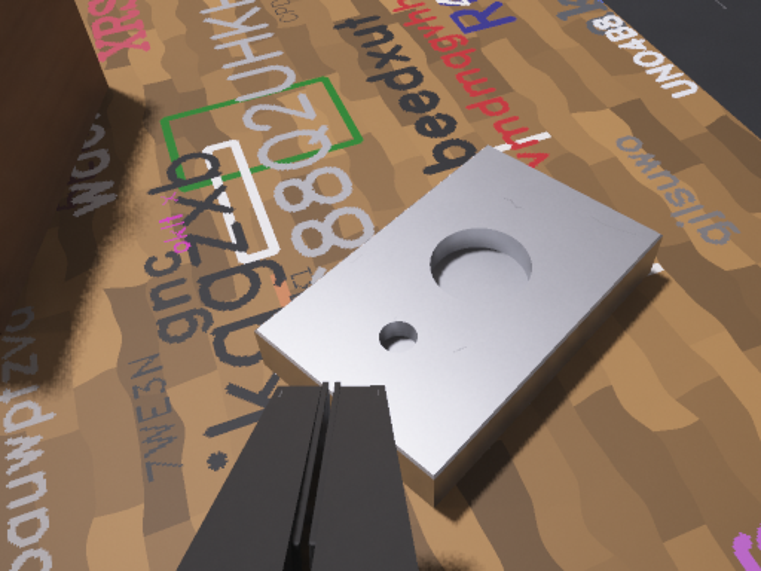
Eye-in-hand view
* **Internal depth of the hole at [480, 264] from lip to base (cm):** 0.7cm
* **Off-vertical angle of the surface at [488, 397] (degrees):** 90°
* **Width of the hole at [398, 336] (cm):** 0.8cm
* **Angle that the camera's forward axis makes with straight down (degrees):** 40°
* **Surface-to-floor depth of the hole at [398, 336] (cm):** 0.5cm
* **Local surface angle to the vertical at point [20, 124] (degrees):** 0°
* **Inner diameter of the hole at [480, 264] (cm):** 2.3cm
